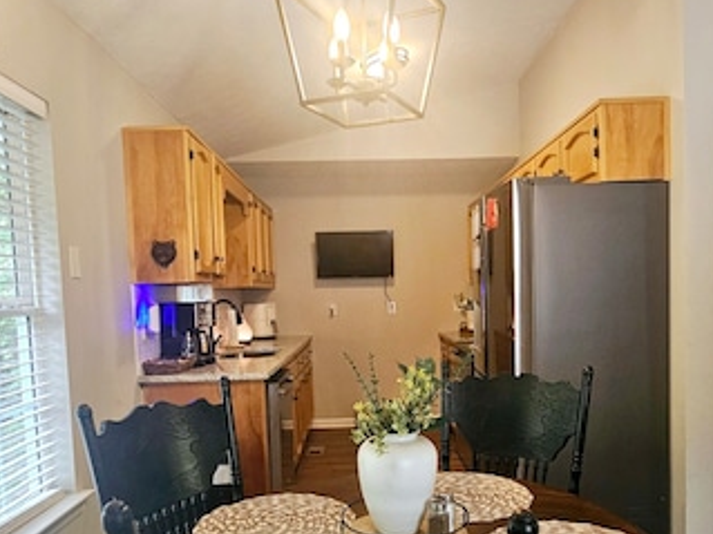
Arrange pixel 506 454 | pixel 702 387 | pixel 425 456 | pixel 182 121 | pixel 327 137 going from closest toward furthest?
1. pixel 425 456
2. pixel 506 454
3. pixel 702 387
4. pixel 182 121
5. pixel 327 137

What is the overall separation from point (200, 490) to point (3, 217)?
1263mm

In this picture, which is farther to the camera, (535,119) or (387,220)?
(387,220)

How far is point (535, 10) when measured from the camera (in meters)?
3.93

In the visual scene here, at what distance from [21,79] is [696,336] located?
288 centimetres

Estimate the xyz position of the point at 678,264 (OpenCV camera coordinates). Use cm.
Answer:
(146, 0, 269)

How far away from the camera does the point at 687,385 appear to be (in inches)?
102

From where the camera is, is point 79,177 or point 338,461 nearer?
point 79,177

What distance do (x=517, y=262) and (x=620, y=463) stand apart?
1052 millimetres

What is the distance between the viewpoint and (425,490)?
4.05ft

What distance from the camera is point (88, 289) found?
8.95 feet

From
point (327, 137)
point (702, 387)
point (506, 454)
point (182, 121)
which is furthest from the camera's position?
point (327, 137)

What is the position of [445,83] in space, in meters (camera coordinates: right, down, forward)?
(0.72, -1.42, 4.97)

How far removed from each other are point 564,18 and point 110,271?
126 inches

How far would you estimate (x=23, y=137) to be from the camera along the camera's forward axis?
2411 millimetres

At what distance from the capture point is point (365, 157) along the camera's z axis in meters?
5.21

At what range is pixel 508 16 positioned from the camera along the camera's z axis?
396 cm

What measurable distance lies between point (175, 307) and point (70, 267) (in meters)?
1.26

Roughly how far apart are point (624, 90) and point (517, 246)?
3.73 ft

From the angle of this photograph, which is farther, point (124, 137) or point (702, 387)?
point (124, 137)

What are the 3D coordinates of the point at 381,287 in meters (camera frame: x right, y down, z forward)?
(0.26, 0.23, 6.07)

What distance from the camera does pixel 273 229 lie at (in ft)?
20.0

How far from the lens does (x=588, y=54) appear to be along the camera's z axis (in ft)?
12.2
